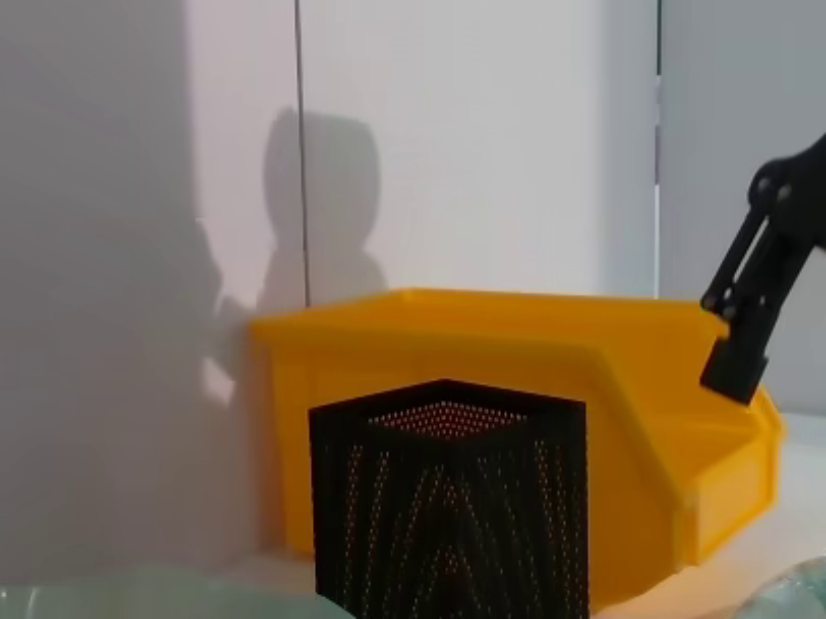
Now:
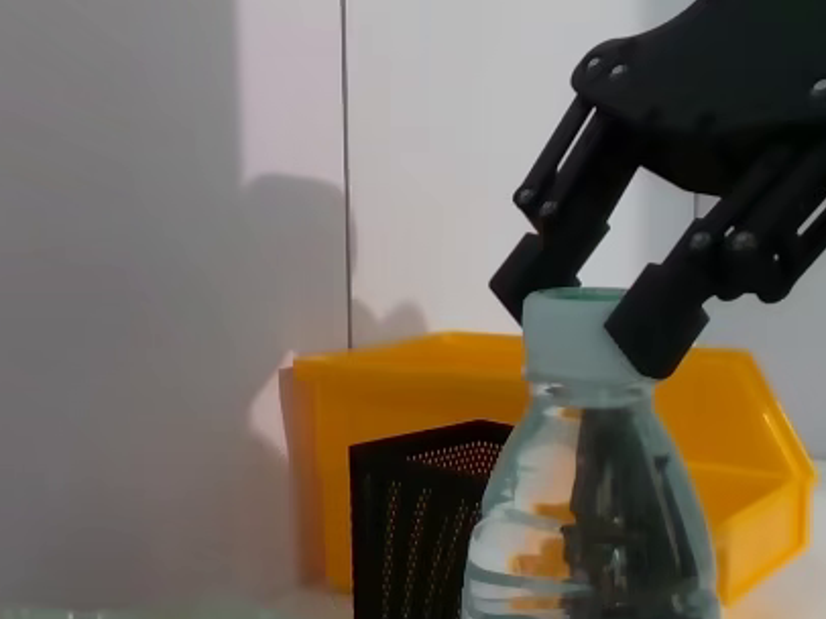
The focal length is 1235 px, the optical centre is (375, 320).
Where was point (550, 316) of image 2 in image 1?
moved
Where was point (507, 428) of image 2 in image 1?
[474, 388]
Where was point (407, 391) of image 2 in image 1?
[367, 350]
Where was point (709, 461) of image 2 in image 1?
[676, 416]
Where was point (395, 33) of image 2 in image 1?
out of view
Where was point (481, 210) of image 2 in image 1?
[440, 162]
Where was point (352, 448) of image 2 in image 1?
[312, 412]
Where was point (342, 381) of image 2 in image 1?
[299, 341]
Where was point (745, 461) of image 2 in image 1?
[714, 416]
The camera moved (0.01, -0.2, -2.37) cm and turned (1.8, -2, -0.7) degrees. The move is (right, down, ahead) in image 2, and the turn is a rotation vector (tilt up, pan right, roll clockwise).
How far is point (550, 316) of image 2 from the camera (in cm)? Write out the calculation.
Same point in image 1: it moved, so can't triangulate
Depth ≈ 28.2 cm
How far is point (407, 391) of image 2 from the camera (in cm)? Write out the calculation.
Same point in image 1: (367, 350)
Lens distortion: small
With the camera's turn undone = (367, 350) rotated by (-1.8, 2, 0.7) degrees = (410, 389)
Shift in x = 410 - 407 = 3 px, too small to triangulate
Depth ≈ 57.9 cm
